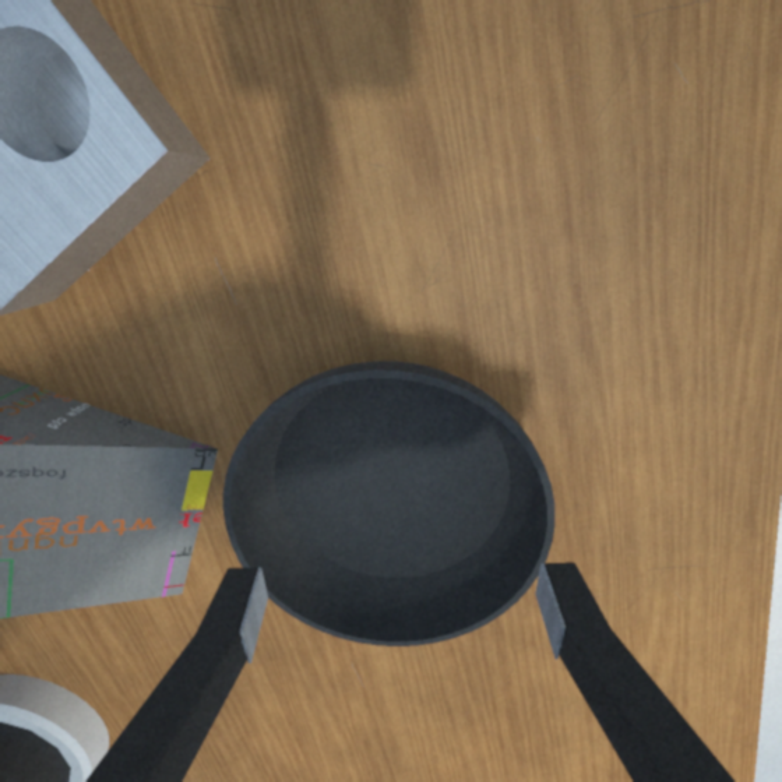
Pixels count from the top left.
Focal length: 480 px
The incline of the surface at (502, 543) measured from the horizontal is 57°.
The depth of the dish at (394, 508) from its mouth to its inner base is 3 centimeters.
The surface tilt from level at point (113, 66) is 90°.
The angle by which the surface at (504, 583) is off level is 82°.
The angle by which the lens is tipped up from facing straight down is 22°.
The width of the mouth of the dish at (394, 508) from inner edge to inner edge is 12 centimeters.
